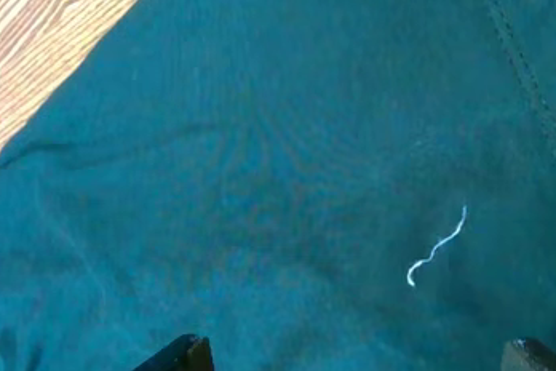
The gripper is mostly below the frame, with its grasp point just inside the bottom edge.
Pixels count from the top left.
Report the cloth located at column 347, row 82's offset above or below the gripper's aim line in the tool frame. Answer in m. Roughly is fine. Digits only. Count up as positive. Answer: 0.03
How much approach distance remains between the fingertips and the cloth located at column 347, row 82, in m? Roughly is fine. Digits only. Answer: 0.10
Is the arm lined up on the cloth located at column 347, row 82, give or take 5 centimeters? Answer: yes
